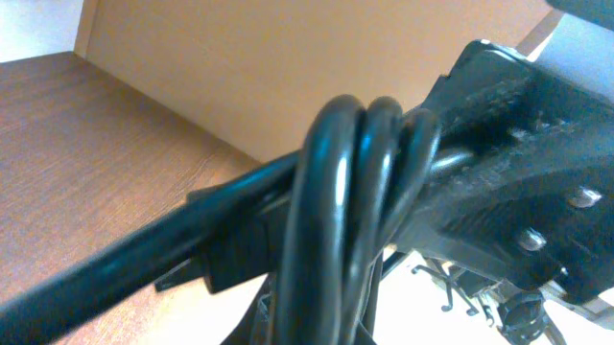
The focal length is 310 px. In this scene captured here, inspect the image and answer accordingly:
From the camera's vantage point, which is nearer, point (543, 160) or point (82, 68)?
point (543, 160)

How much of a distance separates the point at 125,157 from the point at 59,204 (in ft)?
0.521

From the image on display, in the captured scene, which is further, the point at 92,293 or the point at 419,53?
the point at 419,53

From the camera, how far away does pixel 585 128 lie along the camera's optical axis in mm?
92

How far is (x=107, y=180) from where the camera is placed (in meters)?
0.525

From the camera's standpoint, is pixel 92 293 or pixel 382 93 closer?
pixel 92 293

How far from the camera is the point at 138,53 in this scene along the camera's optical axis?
74.3 cm

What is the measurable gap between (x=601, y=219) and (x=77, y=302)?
0.490 ft

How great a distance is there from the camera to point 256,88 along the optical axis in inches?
29.61

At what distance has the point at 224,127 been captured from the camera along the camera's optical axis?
2.650 feet

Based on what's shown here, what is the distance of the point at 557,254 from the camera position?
0.365ft

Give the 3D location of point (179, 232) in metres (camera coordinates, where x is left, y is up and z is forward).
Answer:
(0.027, -0.012, 0.065)

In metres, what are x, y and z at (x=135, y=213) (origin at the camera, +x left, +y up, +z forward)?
(0.281, -0.066, 0.506)

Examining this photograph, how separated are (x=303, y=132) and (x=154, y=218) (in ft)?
1.338

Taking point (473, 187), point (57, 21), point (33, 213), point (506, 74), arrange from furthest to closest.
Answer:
point (57, 21) → point (33, 213) → point (506, 74) → point (473, 187)

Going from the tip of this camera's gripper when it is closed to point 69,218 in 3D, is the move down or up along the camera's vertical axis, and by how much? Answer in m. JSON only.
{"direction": "down", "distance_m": 0.030}

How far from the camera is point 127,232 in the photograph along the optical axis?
474 millimetres

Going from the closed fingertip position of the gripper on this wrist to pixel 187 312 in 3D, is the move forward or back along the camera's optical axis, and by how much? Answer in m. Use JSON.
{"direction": "forward", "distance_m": 0.339}

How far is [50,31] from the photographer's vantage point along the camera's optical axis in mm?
649

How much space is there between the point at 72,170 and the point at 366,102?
0.597 metres

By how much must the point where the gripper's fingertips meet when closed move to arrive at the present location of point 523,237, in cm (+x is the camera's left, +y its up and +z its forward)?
(-7.7, 1.1, 1.4)

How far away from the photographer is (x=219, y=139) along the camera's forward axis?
0.814 metres

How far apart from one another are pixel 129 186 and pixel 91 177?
5.7cm

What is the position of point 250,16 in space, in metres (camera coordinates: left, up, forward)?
(0.124, 0.342, 0.678)

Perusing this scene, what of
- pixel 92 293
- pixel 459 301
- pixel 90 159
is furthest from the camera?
pixel 459 301

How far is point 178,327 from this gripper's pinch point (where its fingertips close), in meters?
0.401
